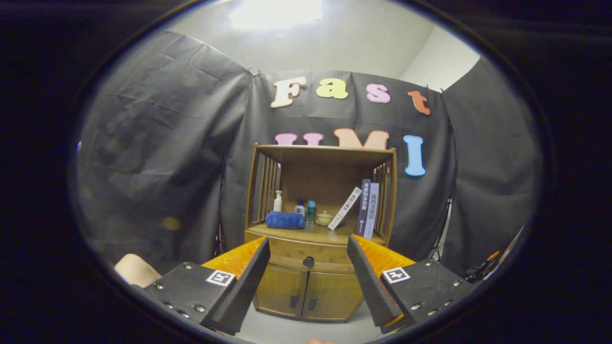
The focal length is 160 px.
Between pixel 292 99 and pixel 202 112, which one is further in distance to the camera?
pixel 292 99

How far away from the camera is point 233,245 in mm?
829

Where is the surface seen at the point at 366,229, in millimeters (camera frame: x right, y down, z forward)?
(222, 232, 561)

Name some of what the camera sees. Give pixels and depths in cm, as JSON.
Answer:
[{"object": "rolled blue towel", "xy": [285, 220], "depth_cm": 64.0}, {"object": "small wooden cabinet", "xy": [313, 286], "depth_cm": 45.6}, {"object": "countertop", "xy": [306, 234], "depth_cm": 59.2}, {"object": "white pump bottle", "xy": [278, 201], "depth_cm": 82.0}, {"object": "little lidded pot", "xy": [324, 218], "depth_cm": 75.4}, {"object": "dark round knob", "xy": [308, 261], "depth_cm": 46.4}]

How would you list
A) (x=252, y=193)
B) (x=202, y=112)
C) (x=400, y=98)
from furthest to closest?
(x=400, y=98) > (x=202, y=112) > (x=252, y=193)

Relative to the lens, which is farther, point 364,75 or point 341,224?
point 364,75

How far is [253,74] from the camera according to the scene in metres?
1.158

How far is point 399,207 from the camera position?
84.4cm

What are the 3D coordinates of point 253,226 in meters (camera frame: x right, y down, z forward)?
(-0.236, 0.229, 0.595)

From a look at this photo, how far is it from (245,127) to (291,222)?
81.4cm

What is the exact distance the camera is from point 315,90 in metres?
1.076

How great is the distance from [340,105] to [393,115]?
16.21 inches

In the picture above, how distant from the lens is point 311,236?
572 millimetres

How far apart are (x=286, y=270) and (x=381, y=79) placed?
173.1 centimetres

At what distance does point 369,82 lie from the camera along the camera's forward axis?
1.057 m

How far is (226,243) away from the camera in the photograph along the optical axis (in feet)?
2.716

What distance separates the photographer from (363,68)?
1.220m

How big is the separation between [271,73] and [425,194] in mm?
1771
